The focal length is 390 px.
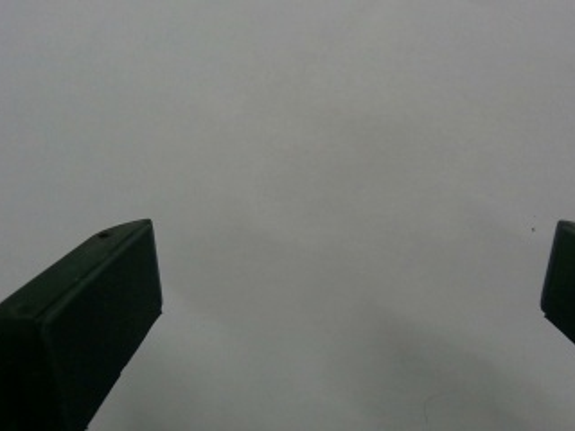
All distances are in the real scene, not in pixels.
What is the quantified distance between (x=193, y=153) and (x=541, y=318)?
166 mm

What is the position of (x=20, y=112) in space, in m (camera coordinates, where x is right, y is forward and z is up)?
(-0.147, 0.225, 0.057)

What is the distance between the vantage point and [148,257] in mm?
87

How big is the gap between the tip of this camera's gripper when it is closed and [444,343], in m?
0.067

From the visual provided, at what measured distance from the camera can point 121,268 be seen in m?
0.077

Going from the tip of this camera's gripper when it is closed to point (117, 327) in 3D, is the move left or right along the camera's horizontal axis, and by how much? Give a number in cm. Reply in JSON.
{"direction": "left", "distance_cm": 4.8}

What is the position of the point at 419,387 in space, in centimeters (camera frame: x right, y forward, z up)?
(4.8, 13.8, -6.2)

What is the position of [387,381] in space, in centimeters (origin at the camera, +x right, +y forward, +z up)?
(3.7, 14.0, -6.1)

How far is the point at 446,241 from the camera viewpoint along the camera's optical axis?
0.157m

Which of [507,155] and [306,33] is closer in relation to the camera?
[507,155]

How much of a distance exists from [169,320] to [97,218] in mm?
63

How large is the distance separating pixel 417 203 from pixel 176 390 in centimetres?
12.2

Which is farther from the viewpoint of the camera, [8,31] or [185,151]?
[8,31]

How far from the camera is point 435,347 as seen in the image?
142mm

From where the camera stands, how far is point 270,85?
0.681 ft

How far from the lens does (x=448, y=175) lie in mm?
170

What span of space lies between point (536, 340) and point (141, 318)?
13.6cm

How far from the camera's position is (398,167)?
0.175 meters

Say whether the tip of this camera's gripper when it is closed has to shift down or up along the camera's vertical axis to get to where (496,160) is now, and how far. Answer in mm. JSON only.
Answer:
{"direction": "up", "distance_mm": 31}

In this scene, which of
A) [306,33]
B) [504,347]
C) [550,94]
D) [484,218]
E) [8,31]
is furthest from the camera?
[8,31]

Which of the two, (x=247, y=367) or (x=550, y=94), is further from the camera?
(x=550, y=94)

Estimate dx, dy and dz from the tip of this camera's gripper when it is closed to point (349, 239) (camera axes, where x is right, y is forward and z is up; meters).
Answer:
(0.010, 0.052, -0.004)

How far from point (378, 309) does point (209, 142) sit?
0.113 m

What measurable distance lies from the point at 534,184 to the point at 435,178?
42 millimetres

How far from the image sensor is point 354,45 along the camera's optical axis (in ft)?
0.697

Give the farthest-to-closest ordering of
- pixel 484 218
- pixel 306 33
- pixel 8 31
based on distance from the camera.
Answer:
pixel 8 31
pixel 306 33
pixel 484 218

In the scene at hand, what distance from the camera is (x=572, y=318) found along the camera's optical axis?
82 millimetres
